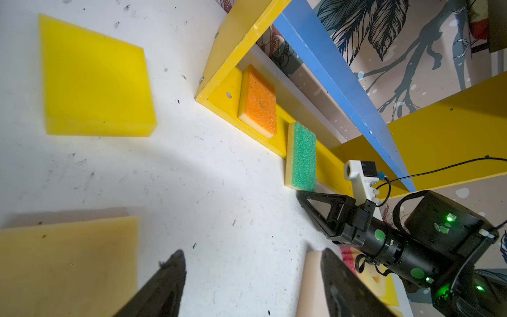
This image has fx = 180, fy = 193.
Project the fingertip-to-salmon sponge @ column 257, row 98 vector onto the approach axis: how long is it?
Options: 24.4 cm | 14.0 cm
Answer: 24.4 cm
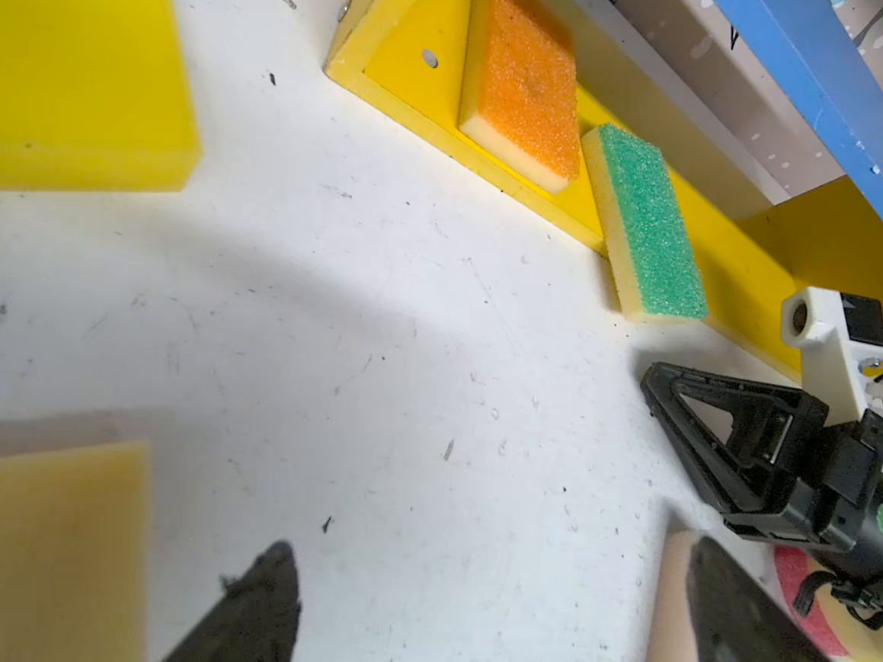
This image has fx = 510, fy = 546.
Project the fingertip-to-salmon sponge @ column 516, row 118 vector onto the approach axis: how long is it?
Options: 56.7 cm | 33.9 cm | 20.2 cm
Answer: 20.2 cm
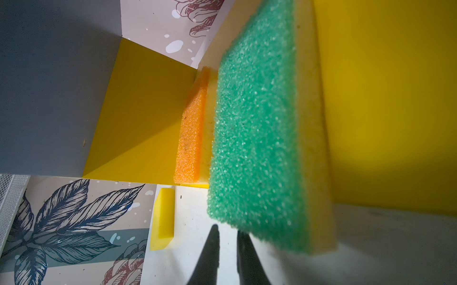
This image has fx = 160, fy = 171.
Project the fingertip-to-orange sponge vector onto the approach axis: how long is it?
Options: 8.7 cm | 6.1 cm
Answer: 8.7 cm
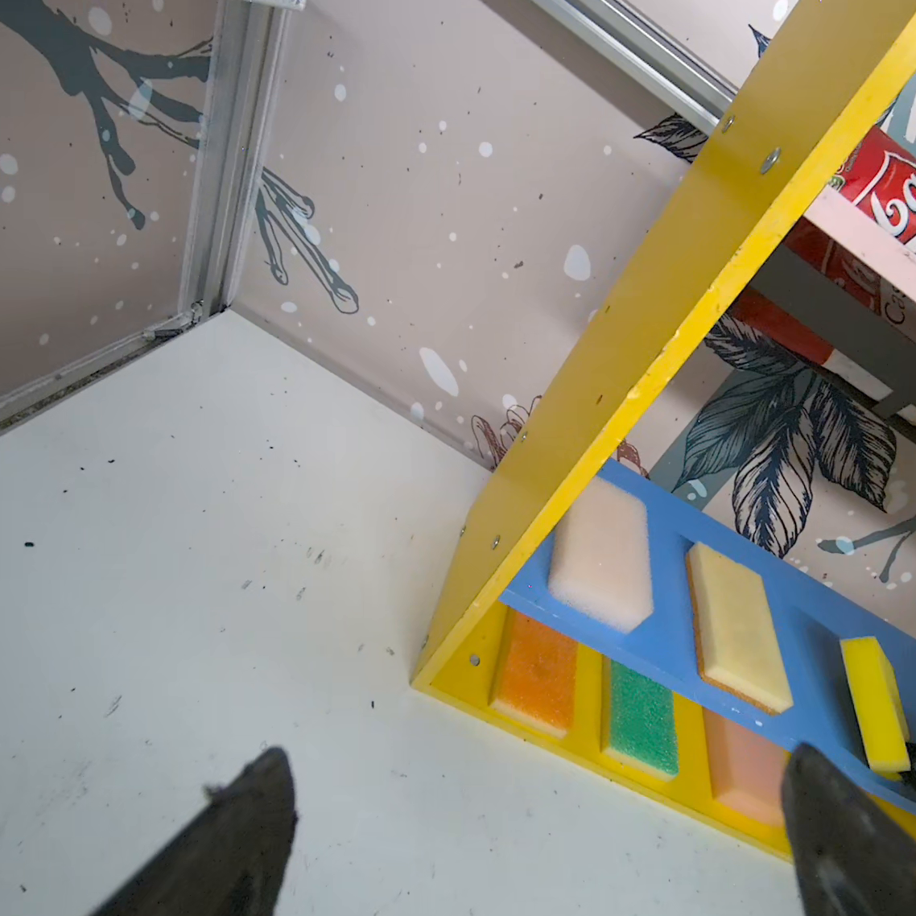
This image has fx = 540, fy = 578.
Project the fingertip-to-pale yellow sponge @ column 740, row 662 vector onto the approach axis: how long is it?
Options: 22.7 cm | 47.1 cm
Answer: 22.7 cm
